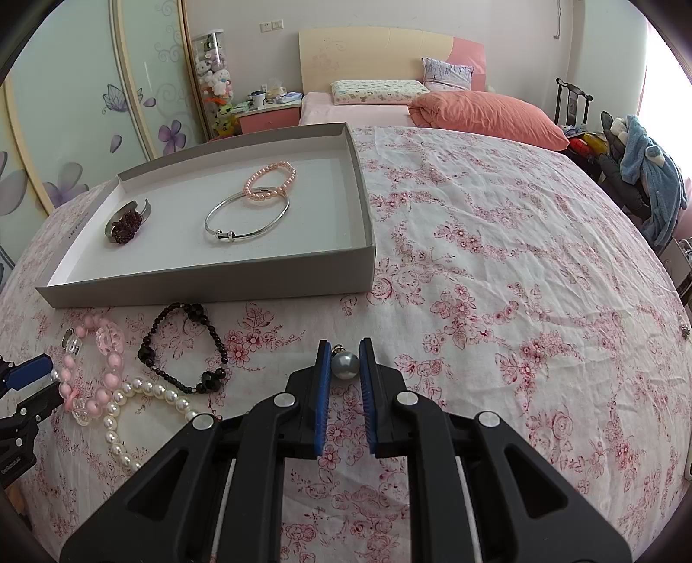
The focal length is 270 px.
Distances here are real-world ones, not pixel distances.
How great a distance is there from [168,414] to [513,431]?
15.1 cm

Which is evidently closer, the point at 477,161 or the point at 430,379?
the point at 430,379

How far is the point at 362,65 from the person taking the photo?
150.1 cm

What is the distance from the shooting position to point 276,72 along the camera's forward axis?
5.050 feet

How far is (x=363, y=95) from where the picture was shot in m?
1.362

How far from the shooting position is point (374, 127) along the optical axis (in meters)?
0.333

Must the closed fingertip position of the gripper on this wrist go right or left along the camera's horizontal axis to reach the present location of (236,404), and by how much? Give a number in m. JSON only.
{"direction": "left", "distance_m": 0.054}

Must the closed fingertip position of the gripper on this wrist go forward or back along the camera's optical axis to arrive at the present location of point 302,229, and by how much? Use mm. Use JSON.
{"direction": "forward", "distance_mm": 58}

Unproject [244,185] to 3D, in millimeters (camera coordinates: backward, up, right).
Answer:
(-219, 86, -91)

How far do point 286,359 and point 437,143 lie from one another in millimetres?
314

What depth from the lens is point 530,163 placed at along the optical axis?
282 mm

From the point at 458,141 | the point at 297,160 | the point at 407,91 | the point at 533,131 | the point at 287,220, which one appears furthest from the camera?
the point at 407,91

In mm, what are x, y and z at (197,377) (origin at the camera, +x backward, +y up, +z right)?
(-120, -51, -79)

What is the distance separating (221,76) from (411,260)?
2130 mm

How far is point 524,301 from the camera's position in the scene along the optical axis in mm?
142

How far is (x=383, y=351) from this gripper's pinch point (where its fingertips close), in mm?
18

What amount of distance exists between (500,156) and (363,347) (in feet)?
1.074

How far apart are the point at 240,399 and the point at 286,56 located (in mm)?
2237

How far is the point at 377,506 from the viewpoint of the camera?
8.1cm

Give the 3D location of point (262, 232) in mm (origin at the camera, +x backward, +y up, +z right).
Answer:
(-186, 35, -60)

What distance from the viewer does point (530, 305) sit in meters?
0.140

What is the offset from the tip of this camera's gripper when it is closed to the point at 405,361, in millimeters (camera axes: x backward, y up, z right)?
(5, -3, 28)

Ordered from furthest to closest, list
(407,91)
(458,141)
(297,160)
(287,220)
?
(407,91) → (458,141) → (297,160) → (287,220)

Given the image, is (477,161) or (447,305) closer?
(447,305)

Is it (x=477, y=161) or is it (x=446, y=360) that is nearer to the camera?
(x=446, y=360)

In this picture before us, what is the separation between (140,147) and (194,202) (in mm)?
1483

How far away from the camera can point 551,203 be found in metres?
0.216
